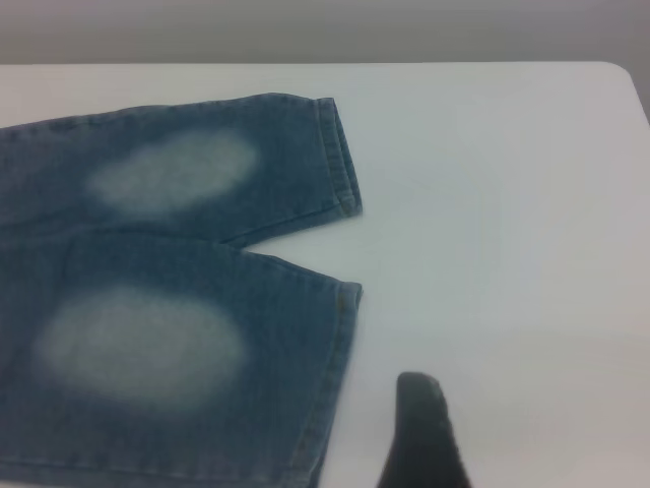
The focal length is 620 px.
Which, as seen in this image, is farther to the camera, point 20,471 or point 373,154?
point 373,154

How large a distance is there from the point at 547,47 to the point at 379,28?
20.7cm

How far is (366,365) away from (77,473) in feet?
0.713

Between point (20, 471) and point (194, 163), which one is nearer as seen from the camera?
point (20, 471)

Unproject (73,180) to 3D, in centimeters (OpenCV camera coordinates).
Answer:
(-24.4, -6.8, 61.7)

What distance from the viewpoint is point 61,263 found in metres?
0.546

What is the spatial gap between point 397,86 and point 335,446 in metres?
0.418

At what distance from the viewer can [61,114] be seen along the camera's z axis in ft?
2.288

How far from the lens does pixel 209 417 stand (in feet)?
1.481

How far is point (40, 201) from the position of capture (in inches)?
23.63

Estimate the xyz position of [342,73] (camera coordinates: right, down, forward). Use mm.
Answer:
(27, -204, 717)

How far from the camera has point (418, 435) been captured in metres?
0.099

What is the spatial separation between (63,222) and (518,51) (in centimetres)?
56.4

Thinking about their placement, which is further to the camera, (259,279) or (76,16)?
(76,16)

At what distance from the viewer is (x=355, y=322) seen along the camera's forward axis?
49.8 cm

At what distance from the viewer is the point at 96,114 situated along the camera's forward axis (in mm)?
680

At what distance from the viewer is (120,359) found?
0.487 metres

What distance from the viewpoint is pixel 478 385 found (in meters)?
0.458

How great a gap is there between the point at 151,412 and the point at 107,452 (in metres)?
0.040

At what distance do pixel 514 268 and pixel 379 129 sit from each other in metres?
0.215

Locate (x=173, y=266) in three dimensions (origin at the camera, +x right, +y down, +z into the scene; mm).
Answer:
(-127, 15, 536)
